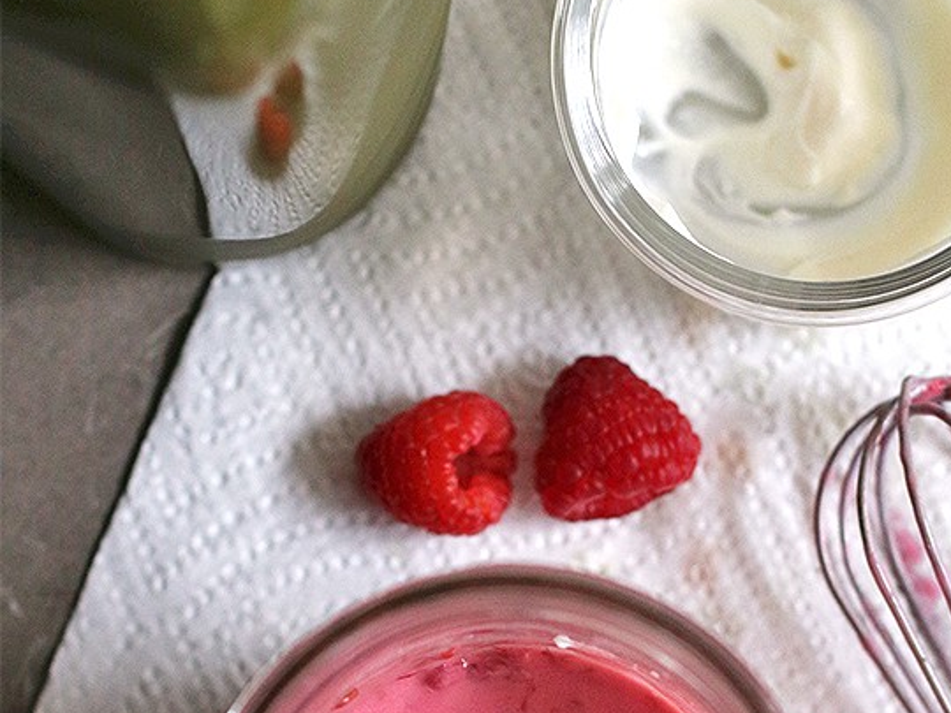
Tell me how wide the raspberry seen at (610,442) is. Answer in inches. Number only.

0.9

